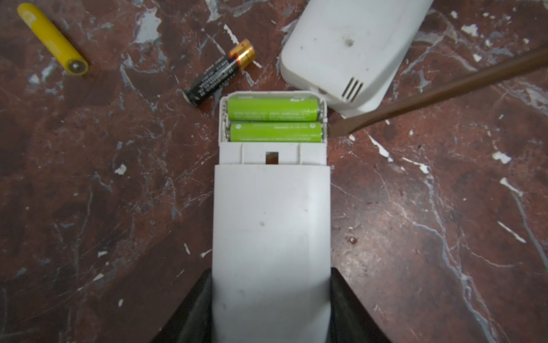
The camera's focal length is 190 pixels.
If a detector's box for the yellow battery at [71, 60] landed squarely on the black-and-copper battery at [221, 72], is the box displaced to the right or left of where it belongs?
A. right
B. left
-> A. right
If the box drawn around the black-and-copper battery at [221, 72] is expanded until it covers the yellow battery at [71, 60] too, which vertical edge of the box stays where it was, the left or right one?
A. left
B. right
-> B. right
